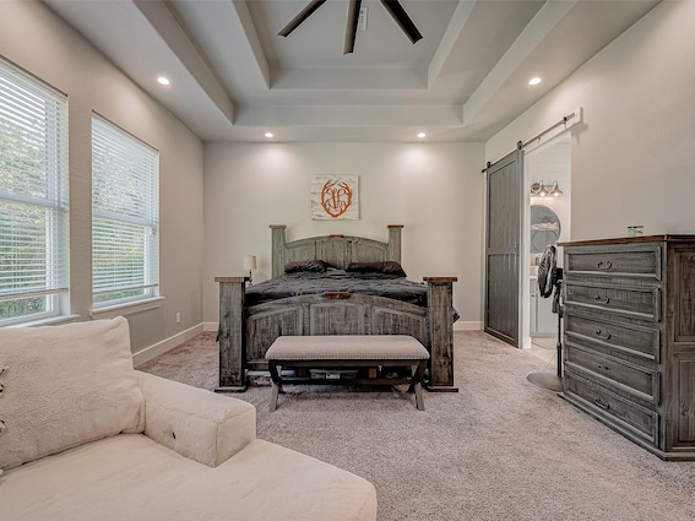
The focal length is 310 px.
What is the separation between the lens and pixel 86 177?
2.50 metres

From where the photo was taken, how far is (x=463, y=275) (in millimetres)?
4859

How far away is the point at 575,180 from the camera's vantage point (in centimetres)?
307

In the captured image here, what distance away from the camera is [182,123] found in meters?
4.07

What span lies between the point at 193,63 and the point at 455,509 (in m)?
3.92

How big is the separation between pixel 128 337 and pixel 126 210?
2407mm

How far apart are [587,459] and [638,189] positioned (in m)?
1.98

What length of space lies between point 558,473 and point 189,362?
3.21 metres

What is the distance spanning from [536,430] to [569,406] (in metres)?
0.57

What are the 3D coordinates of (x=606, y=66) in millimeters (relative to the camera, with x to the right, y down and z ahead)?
(2164, -1622, 2672)

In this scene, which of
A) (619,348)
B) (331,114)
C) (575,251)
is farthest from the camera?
(331,114)

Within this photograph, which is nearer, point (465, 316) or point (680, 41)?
point (680, 41)

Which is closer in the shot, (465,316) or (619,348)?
(619,348)

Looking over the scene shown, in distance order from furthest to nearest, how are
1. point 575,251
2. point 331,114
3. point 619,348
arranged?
point 331,114 → point 575,251 → point 619,348

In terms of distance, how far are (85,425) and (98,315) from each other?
2.02 meters

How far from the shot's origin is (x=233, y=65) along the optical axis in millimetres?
3287

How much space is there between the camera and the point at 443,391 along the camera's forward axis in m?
2.61

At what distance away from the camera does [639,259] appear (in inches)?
74.9

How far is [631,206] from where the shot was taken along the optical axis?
2.48m

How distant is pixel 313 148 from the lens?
189 inches

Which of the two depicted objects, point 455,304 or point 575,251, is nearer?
point 575,251

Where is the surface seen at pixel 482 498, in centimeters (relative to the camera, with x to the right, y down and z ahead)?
(62, 109, 145)

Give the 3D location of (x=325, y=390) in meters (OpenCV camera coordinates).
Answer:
(-0.19, 1.09, 2.61)
